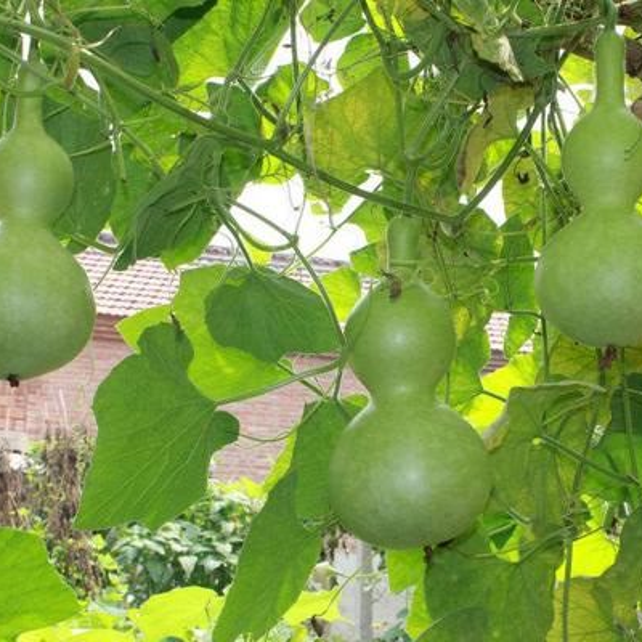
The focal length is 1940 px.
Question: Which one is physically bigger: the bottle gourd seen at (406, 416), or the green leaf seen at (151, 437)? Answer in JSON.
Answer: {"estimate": "bottle gourd"}

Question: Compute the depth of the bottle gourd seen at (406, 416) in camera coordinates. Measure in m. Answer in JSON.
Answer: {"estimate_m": 1.50}

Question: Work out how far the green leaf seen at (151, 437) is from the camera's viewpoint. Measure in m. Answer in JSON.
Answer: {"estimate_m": 1.79}

